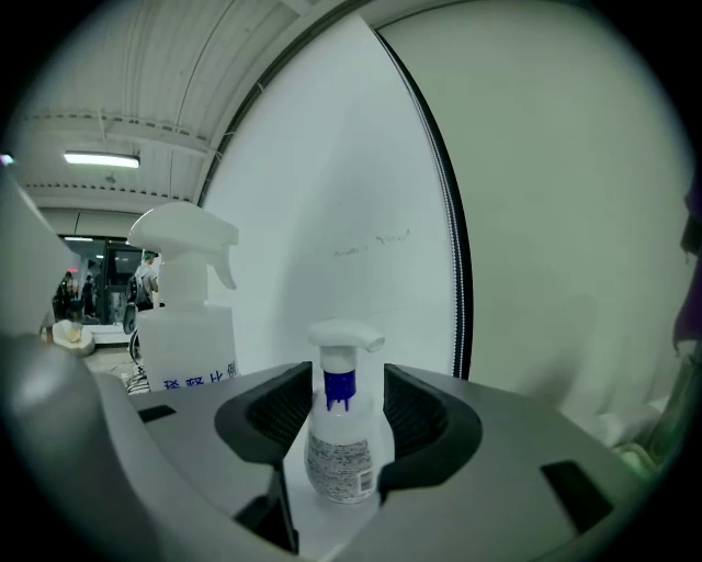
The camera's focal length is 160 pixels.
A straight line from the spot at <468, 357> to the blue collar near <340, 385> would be 299mm long.
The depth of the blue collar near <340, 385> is 87mm.
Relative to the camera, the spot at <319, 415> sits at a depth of 88mm.
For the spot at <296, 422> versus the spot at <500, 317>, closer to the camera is the spot at <296, 422>.
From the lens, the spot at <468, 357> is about 256mm away.
